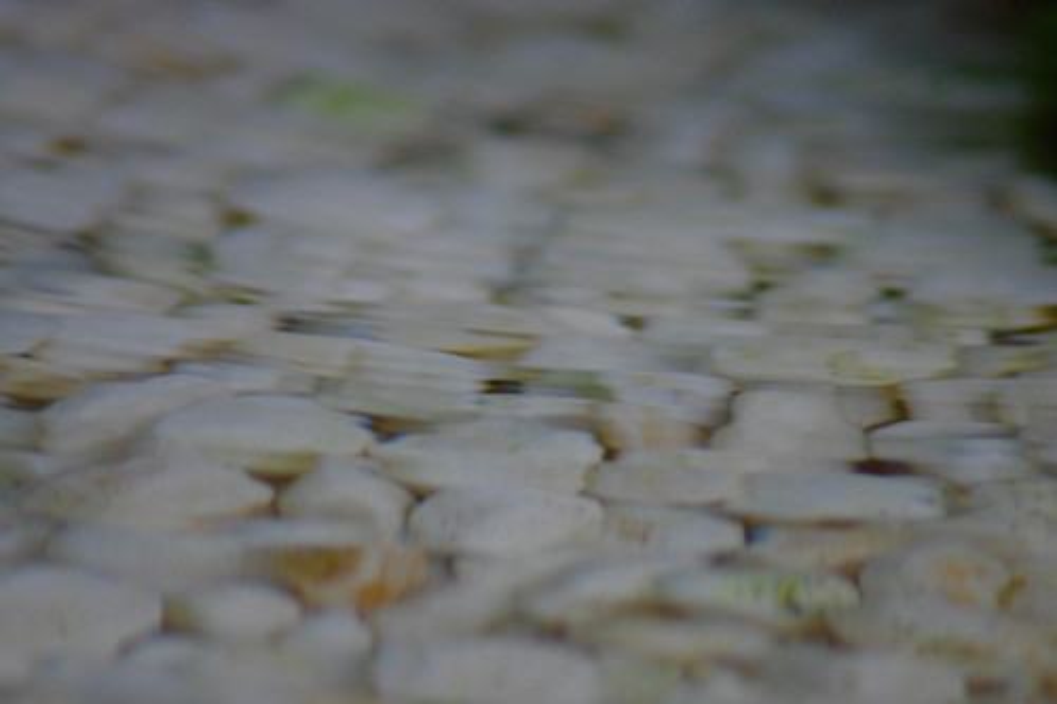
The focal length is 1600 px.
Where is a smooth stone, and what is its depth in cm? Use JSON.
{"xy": [151, 493], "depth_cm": 31.1}
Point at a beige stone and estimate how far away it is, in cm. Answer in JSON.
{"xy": [263, 432], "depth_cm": 33.5}
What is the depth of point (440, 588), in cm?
29.6
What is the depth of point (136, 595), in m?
0.285
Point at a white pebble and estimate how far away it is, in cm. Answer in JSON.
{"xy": [491, 455], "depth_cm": 33.6}
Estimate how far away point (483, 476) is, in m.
0.328
